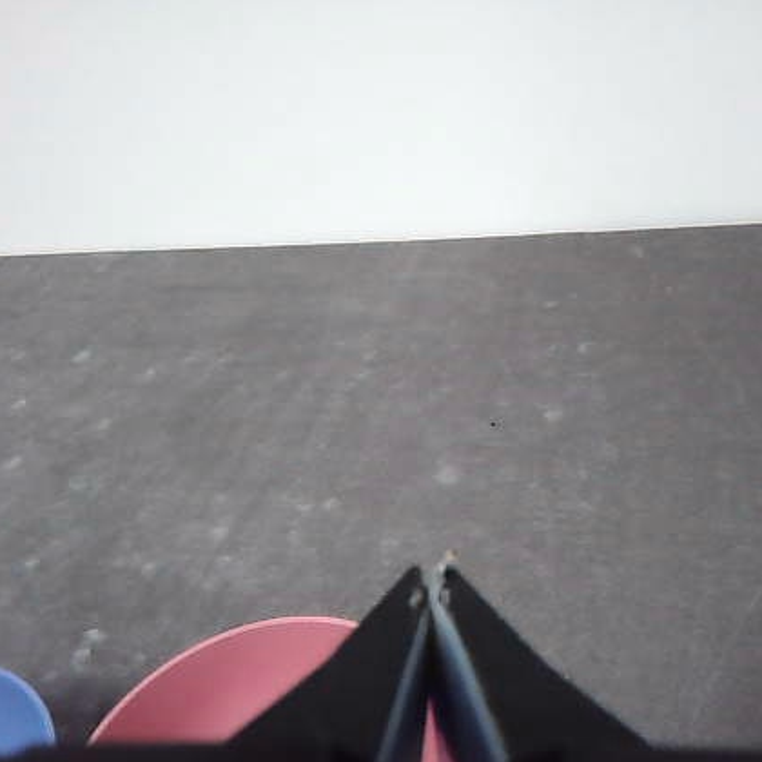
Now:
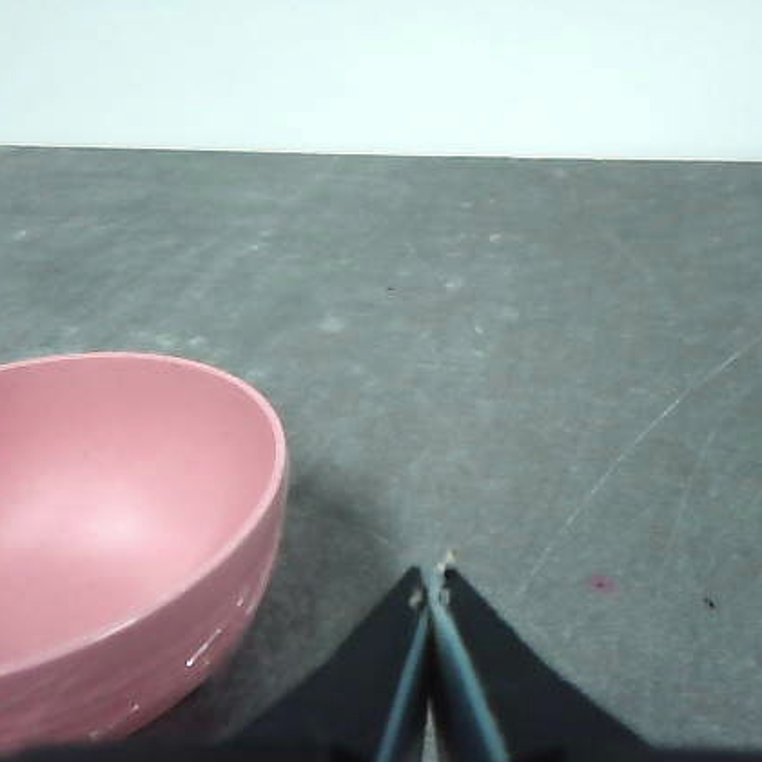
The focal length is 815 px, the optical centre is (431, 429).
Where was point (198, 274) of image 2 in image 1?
[317, 416]
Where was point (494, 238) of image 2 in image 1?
[583, 348]
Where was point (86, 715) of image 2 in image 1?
out of view
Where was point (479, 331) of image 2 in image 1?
[584, 475]
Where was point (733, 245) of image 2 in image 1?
out of view
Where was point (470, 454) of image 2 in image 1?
[596, 635]
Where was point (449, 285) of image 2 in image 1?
[548, 416]
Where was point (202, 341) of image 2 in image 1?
[336, 504]
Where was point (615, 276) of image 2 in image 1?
[706, 395]
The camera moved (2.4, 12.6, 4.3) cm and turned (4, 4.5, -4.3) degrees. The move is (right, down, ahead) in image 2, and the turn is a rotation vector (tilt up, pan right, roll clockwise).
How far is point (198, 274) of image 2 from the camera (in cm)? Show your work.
In image 1: (317, 416)
Lens distortion: small
Corrected for the turn = (317, 416) rotated by (-4, -4.5, 4.3) degrees = (250, 462)
Disparity in y = 462 - 274 = 188 px
Pixels from centre = 462 - 429 = 33 px
Depth = (focal length * move down - pixels from centre * move ahead) / disparity = (815 * 12.6 - 33 * 4.3) / 188 = (10269 - 141.9) / 188 = 10127.1 / 188 = 53.9 cm
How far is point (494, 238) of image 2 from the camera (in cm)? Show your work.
In image 1: (583, 348)
Lens distortion: small
Corrected for the turn = (583, 348) rotated by (-4, -4.5, 4.3) degrees = (521, 415)
Disparity in y = 415 - 238 = 177 px
Pixels from centre = 415 - 429 = -14 px
Depth = (focal length * move down - pixels from centre * move ahead) / disparity = (815 * 12.6 - (-14) * 4.3) / 177 = (10269 - (-60.2)) / 177 = 10329.2 / 177 = 58.4 cm
